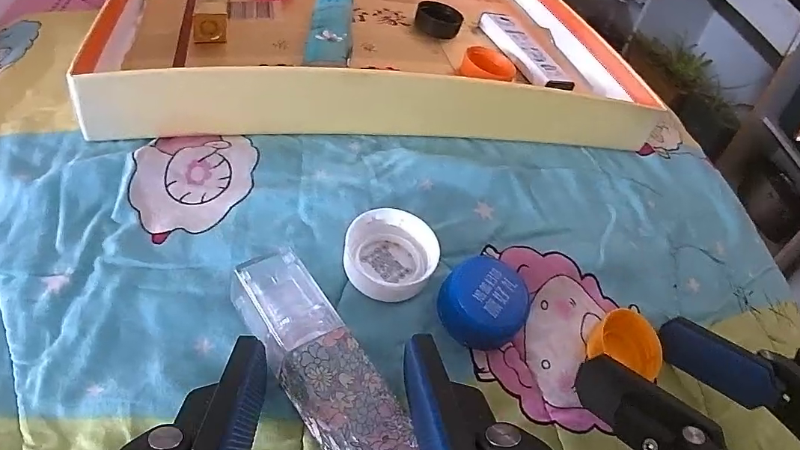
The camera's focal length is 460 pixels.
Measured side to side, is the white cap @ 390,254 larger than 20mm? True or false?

True

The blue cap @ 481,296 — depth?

It's 140mm away.

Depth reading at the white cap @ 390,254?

Maybe 152mm.

